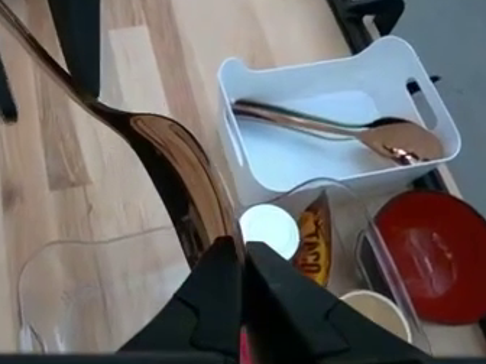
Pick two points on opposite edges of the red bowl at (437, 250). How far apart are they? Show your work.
Physical size ~ 11.4 cm
Edges: (398, 195), (485, 316)
Size in pixels = sqrt((485 - 398)**2 + (316 - 195)**2) = 149 px
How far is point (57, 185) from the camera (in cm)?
45.0
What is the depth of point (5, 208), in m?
0.436
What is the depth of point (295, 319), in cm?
6.8
